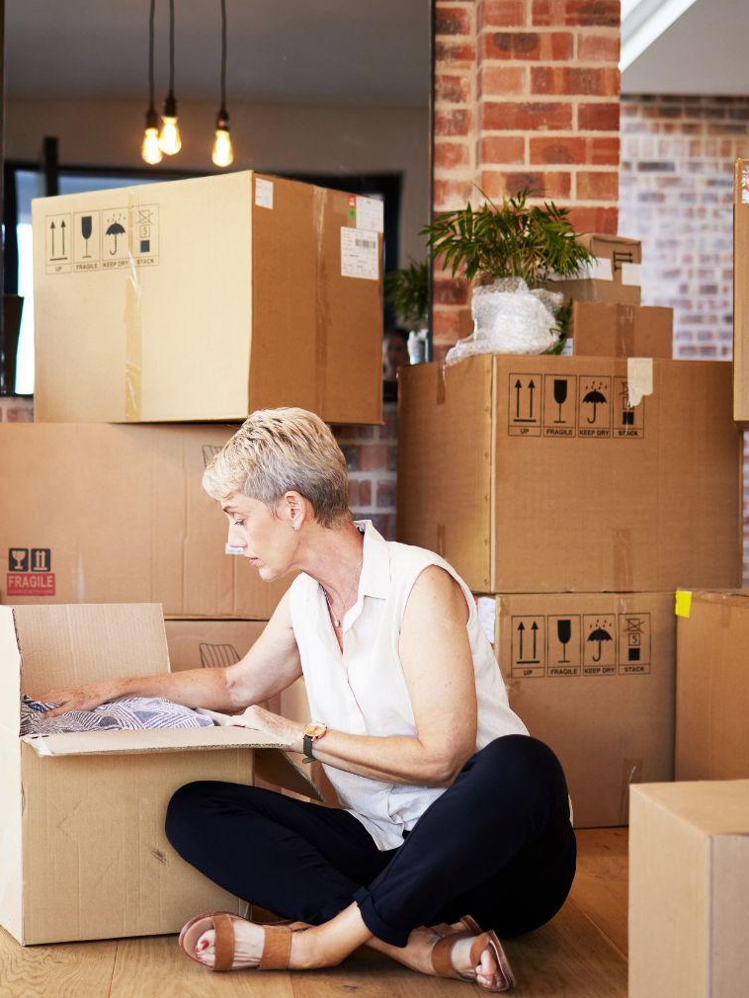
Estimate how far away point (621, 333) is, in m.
2.787
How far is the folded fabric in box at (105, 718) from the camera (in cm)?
198.4
